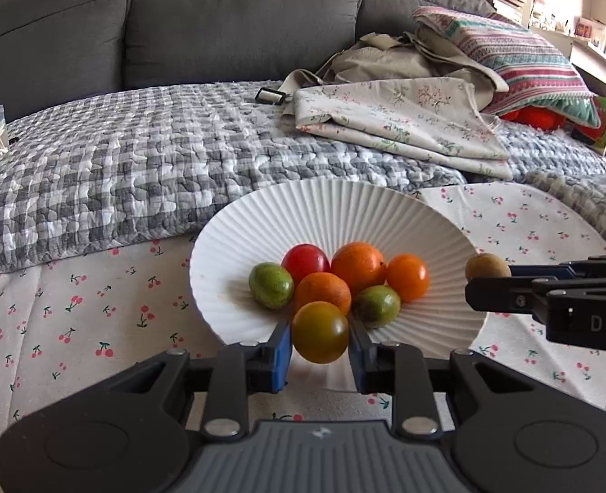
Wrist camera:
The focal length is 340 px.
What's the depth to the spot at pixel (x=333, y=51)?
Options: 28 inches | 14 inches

28 inches

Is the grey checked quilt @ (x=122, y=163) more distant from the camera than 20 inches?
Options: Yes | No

No

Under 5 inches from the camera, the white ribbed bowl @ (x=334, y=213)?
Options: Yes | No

No

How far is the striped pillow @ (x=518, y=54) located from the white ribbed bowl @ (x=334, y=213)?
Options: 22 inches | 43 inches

22 inches

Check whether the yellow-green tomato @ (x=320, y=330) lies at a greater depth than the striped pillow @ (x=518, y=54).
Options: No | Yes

No

